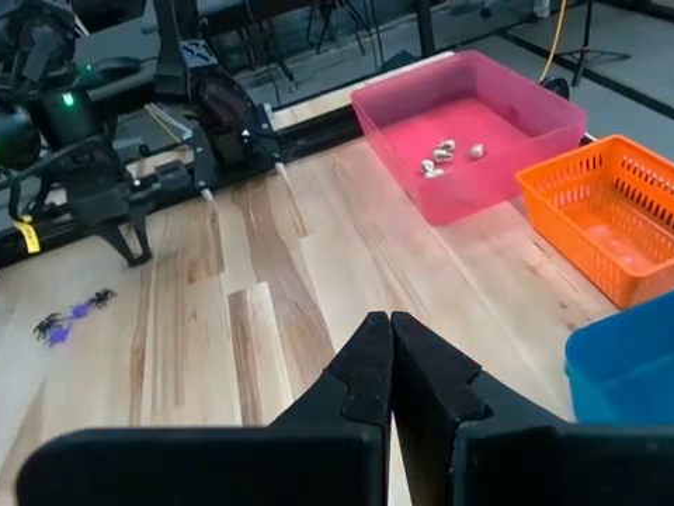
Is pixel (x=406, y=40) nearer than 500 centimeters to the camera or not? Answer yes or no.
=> Yes.
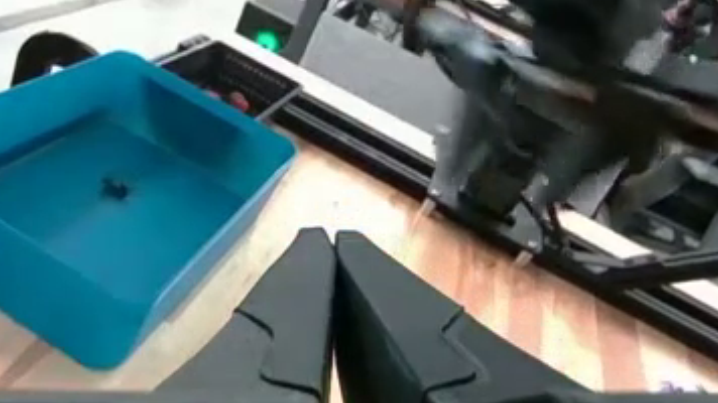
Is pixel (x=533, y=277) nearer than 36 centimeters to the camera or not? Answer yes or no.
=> No.
